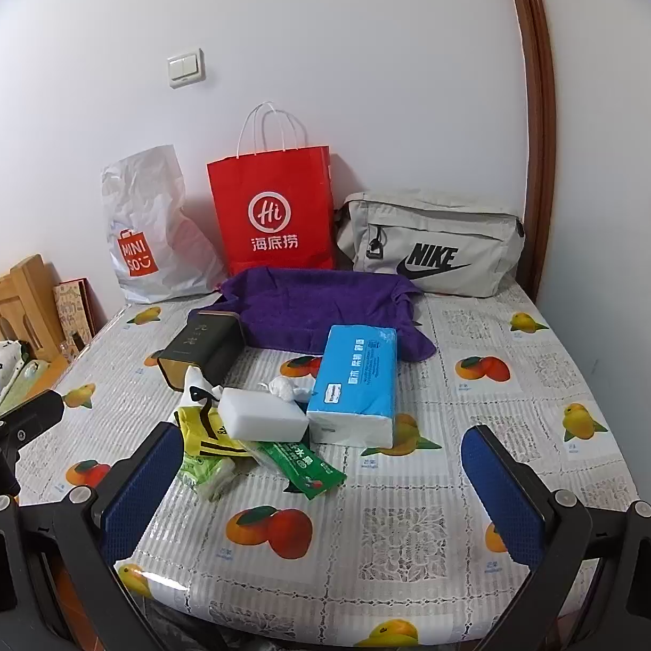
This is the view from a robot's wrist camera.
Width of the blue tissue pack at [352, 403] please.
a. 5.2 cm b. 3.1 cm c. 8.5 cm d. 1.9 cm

c

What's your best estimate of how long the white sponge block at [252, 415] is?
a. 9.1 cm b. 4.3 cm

a

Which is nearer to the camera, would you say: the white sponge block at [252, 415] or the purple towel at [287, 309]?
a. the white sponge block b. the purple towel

a

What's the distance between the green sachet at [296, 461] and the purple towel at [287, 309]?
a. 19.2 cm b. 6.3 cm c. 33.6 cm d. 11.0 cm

c

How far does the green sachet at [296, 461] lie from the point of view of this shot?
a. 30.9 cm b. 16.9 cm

a

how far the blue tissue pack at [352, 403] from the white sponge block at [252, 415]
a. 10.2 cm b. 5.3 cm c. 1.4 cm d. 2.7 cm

a

